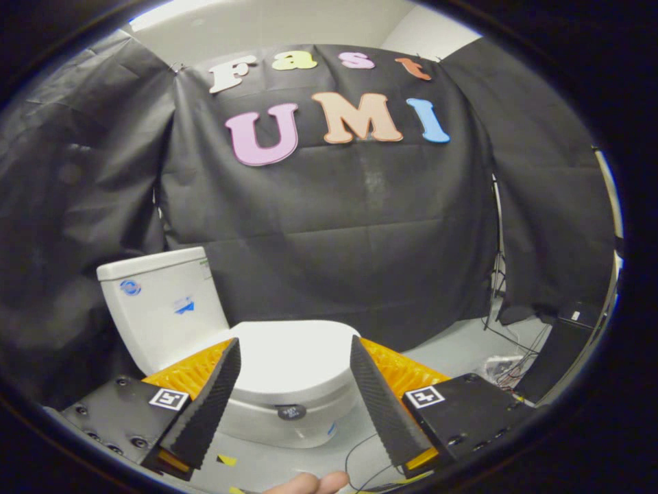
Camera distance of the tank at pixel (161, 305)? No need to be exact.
16 in
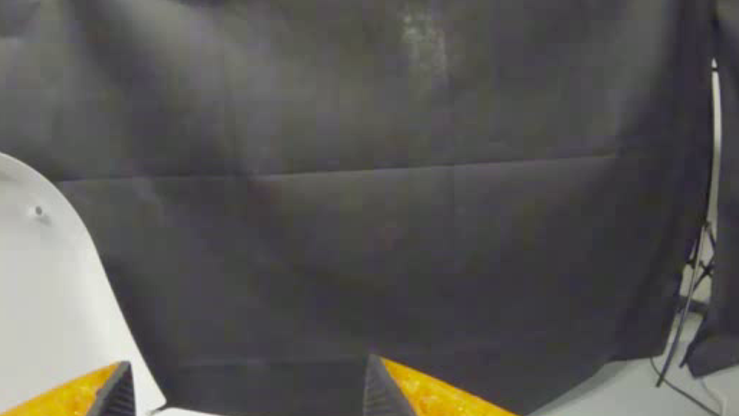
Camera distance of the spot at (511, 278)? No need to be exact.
31 in
